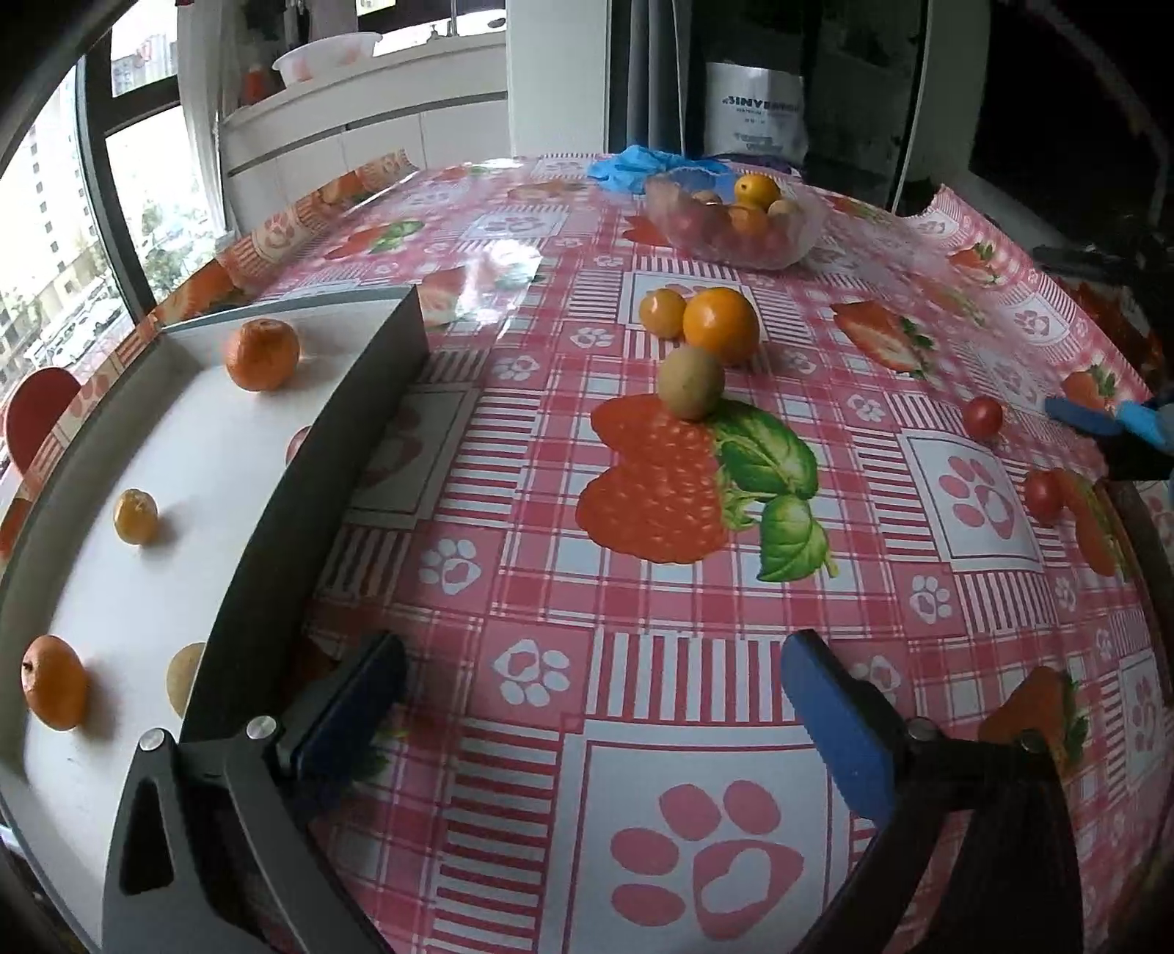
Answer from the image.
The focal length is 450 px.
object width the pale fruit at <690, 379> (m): 0.024
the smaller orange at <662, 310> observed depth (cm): 18.5
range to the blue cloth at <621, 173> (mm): 360
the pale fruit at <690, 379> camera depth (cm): 15.1
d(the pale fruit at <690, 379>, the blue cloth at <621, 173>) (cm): 35.0
